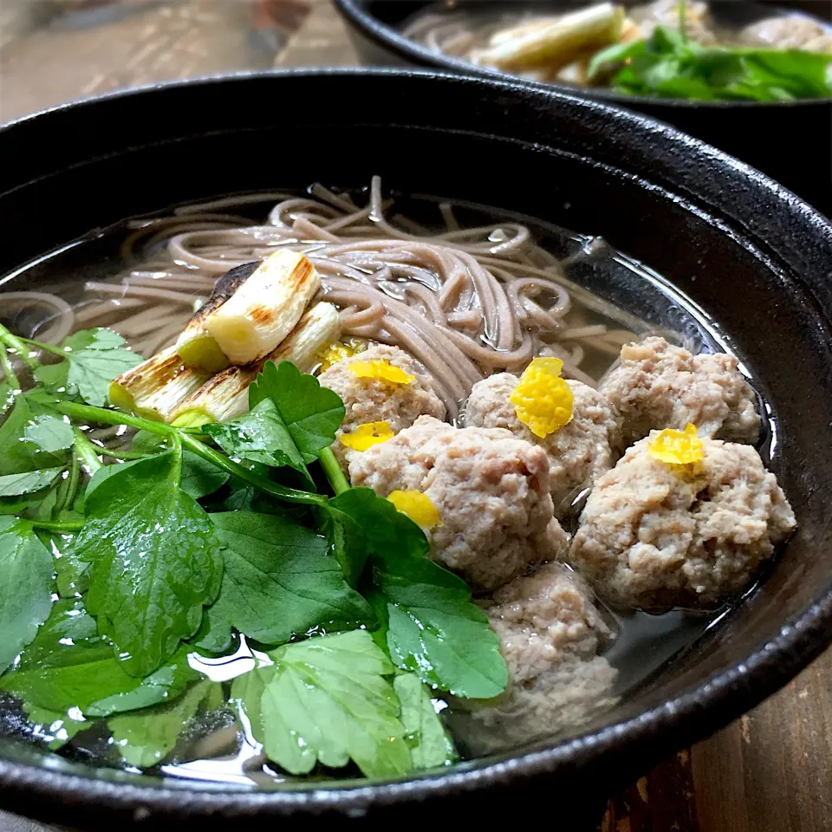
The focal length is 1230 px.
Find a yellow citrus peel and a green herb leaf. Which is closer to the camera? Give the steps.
Yellow citrus peel: at (543, 397), depth: about 22.6 cm
Green herb leaf: at (149, 560), depth: about 20.2 cm
Compare the depths: 20.2 < 22.6
Closer: green herb leaf
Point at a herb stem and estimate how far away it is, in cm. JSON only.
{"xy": [188, 445], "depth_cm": 21.8}
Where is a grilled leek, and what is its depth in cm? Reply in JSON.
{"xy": [238, 379], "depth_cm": 25.0}
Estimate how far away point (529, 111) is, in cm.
29.7
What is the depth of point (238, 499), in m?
0.217
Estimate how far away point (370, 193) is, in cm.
32.2
